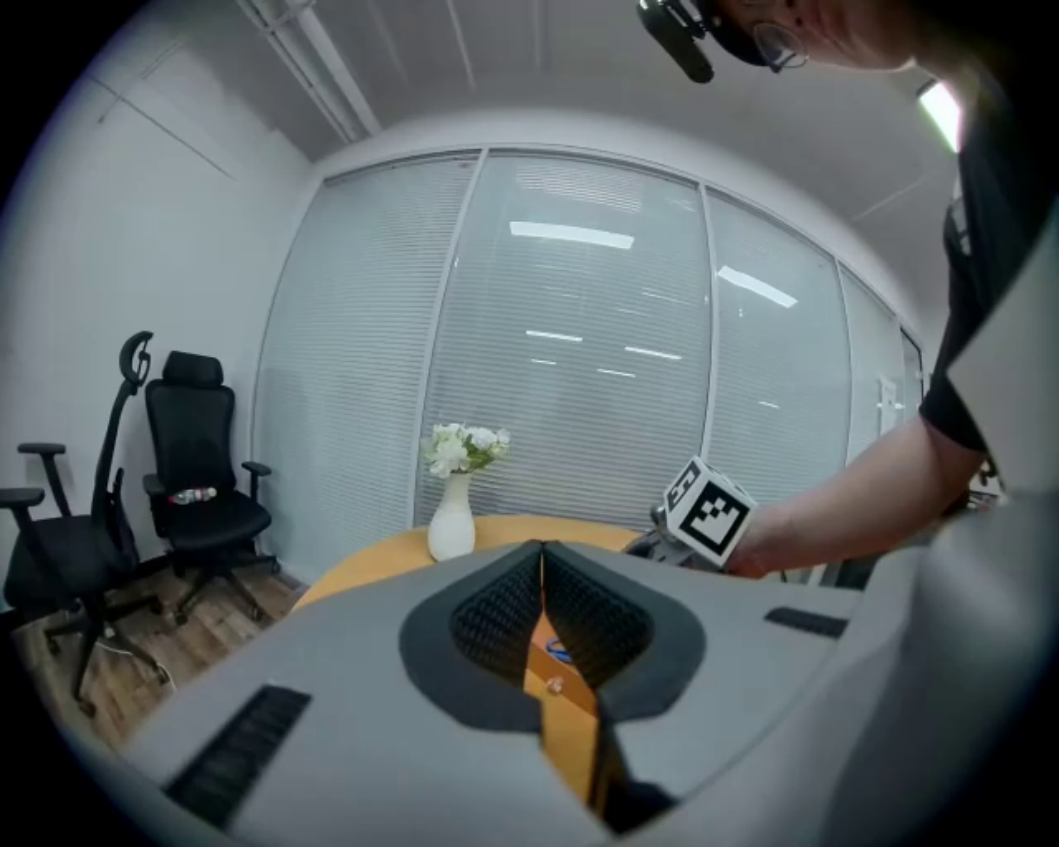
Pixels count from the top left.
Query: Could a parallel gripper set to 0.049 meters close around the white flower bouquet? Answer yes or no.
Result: no
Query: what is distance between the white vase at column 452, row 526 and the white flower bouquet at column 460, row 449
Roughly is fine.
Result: Looks like 0.17 meters.
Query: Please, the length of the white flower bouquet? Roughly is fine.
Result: I'd put the white flower bouquet at 0.16 meters.
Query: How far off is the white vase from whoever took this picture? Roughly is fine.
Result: 0.48 meters, roughly.
